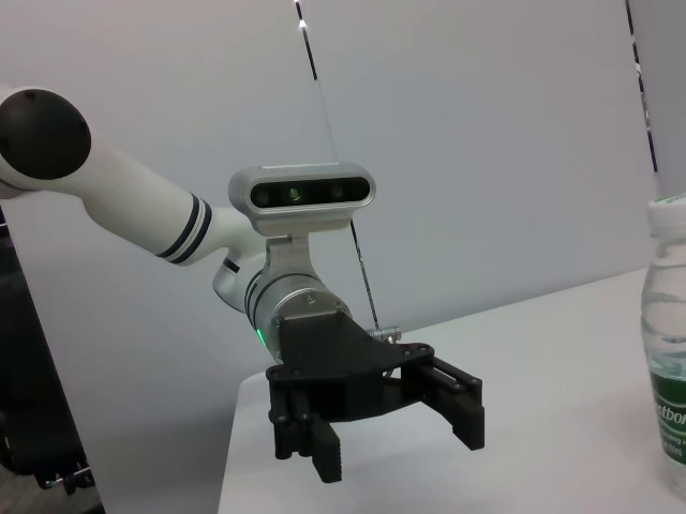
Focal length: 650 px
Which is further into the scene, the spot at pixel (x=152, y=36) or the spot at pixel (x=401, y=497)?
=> spot at pixel (x=152, y=36)
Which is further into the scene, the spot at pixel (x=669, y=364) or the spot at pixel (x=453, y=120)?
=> spot at pixel (x=453, y=120)
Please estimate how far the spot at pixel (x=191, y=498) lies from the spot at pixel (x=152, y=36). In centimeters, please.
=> 58.3
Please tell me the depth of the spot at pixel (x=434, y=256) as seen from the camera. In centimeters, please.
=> 84.8
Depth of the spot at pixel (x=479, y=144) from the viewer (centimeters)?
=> 82.6
